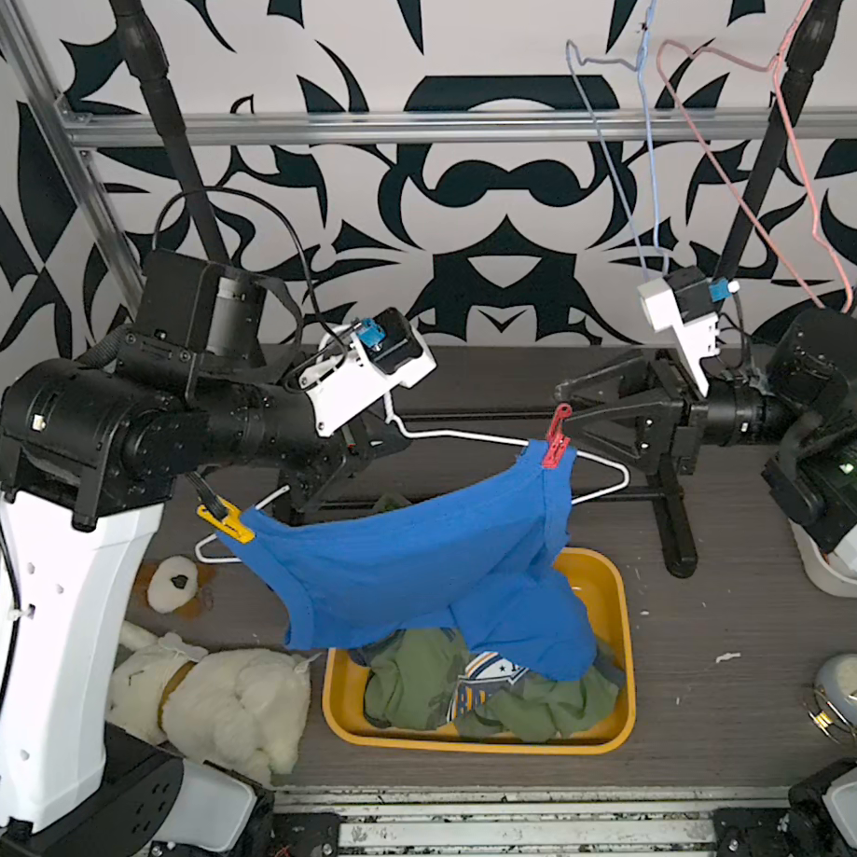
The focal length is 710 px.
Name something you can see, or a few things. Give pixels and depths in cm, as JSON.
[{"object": "pink wire hanger", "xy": [777, 248], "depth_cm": 115.3}, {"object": "white plush dog toy", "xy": [244, 711], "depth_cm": 74.1}]
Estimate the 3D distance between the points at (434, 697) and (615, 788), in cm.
23.5
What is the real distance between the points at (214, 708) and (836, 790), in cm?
61.2
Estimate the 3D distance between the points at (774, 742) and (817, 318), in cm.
57.1
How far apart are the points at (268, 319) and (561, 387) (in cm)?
25.0
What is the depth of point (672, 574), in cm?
96.8
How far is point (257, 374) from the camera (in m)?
0.461
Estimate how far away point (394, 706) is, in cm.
78.7
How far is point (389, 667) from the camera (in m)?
0.807
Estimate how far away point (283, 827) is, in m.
0.765
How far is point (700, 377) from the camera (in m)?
0.532
